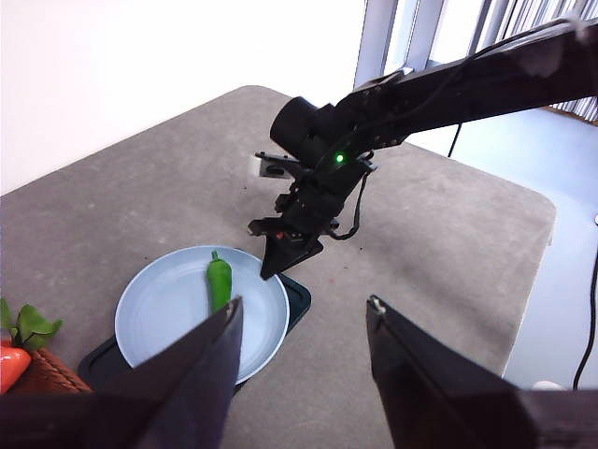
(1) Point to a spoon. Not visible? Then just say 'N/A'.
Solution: N/A
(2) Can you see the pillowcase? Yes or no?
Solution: No
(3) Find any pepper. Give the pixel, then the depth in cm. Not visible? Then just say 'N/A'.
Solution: 220,282, 55.9 cm
